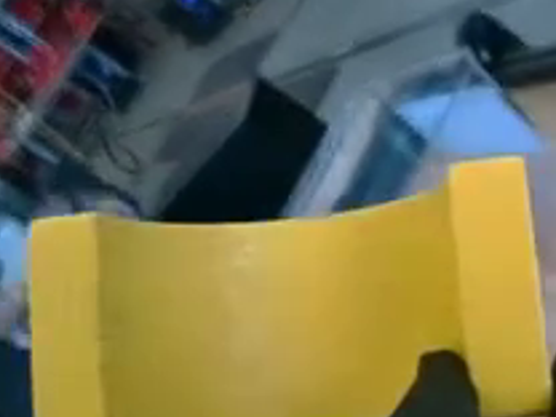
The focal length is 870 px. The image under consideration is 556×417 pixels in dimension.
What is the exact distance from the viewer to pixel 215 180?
2.626 m

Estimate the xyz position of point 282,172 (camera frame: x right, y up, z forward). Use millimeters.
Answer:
(21, 104, 2573)

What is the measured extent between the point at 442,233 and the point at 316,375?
0.085 ft

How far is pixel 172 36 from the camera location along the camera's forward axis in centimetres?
574.2

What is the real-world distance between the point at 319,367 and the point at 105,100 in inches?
221.58

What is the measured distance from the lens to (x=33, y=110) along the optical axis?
545.3cm

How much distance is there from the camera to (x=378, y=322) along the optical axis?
0.118m

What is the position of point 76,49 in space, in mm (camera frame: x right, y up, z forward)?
(-1183, 956, 5544)

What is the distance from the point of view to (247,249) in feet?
0.402

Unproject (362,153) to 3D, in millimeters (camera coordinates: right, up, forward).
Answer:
(70, 44, 702)

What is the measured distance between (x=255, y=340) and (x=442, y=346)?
0.084 feet

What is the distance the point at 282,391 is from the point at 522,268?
3.7 cm

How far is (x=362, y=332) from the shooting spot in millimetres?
118

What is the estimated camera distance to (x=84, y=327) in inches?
4.67

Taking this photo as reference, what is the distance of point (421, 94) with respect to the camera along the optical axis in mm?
572

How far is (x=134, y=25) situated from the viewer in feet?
18.493

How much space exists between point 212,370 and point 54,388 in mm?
21
